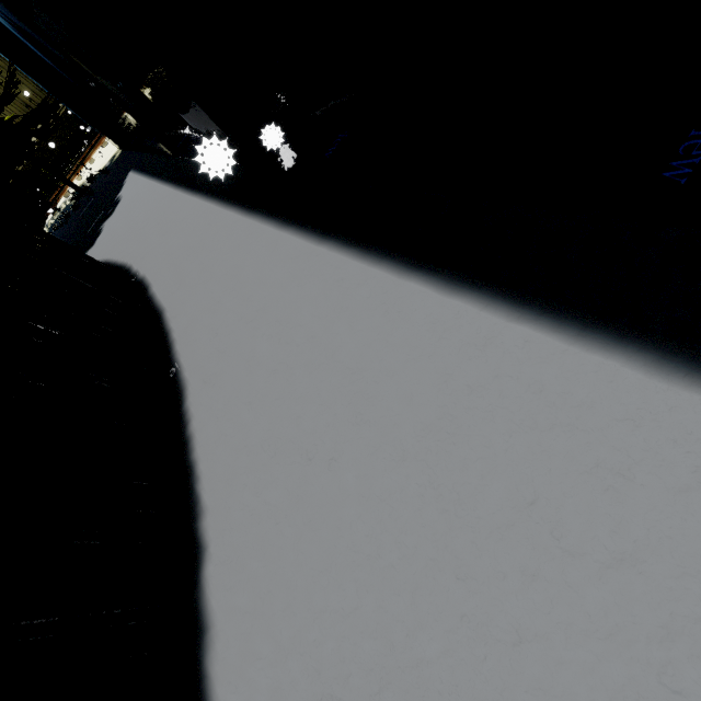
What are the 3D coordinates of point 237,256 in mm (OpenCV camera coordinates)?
(-1093, -903, 3379)

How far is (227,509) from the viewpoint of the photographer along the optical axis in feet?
6.79

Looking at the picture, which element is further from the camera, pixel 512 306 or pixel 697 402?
pixel 512 306

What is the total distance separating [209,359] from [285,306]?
0.83m

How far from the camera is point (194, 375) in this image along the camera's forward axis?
2922mm

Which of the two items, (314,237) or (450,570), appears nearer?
(450,570)

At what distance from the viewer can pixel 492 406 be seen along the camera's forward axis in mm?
1470

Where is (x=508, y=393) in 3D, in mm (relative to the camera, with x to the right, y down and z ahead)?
(660, 180, 1461)

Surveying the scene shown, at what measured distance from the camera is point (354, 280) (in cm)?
228

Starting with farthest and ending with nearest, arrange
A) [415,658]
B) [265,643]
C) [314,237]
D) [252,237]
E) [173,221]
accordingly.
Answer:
[173,221], [252,237], [314,237], [265,643], [415,658]

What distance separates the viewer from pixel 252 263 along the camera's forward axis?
3.14 m

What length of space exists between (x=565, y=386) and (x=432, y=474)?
64cm

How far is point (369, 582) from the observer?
1454 millimetres

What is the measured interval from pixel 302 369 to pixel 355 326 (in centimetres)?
43

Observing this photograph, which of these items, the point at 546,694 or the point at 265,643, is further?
the point at 265,643

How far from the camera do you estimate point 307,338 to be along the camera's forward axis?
2.30 m

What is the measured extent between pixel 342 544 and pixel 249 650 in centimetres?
68

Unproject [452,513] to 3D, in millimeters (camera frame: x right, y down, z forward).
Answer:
(407, 646, 1392)

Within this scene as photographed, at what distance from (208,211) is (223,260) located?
124 centimetres

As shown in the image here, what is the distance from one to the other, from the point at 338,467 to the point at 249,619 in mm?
830

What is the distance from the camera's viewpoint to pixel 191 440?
2568 millimetres

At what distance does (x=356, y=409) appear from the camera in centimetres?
184

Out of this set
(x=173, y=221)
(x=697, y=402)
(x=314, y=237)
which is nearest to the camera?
(x=697, y=402)
